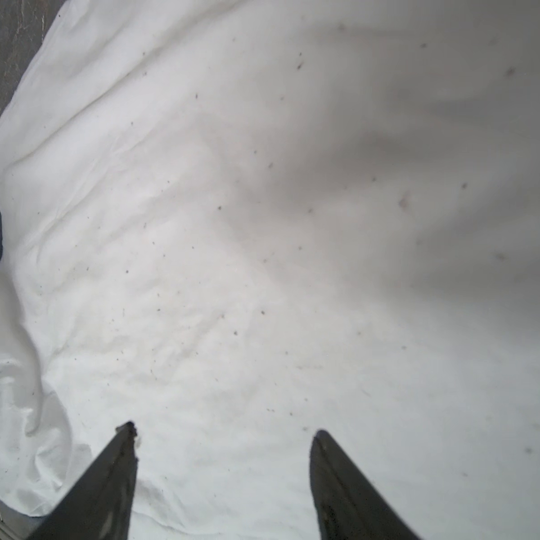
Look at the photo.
Question: Relative to the hand, does the white cloth @ (277, 234) fall on the left or right?
Answer: Right

Question: camera view, up or down, to get the fingers pointed at the white cloth @ (277, 234)
Answer: Up

Question: Would the gripper still be short of the white cloth @ (277, 234) after advancing 35mm in the direction it points?
Answer: Yes

